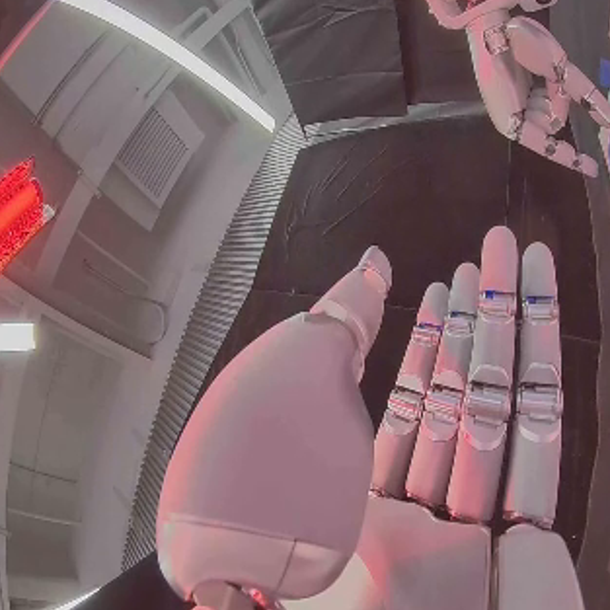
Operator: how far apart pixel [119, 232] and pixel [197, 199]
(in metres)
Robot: 0.57m
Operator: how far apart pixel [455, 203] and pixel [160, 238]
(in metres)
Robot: 1.77m
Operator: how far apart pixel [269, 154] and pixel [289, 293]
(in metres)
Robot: 1.13m
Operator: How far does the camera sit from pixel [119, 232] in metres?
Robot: 1.56m
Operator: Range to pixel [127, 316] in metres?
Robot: 1.58m
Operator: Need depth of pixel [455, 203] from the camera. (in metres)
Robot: 0.78m
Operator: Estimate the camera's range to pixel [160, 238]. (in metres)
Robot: 1.72m
